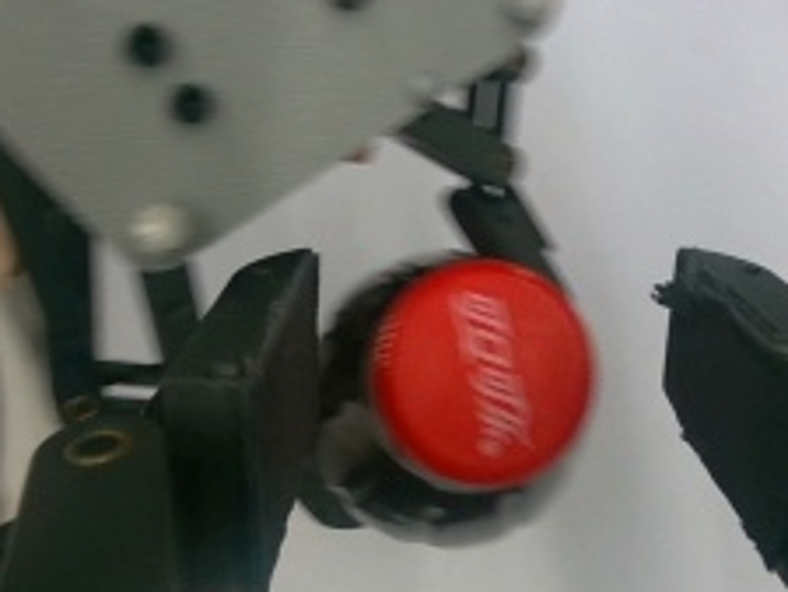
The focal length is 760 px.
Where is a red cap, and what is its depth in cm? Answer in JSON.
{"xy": [481, 366], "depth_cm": 9.1}
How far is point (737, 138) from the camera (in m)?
0.33
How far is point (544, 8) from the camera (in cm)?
7.6
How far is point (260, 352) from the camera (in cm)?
9.1
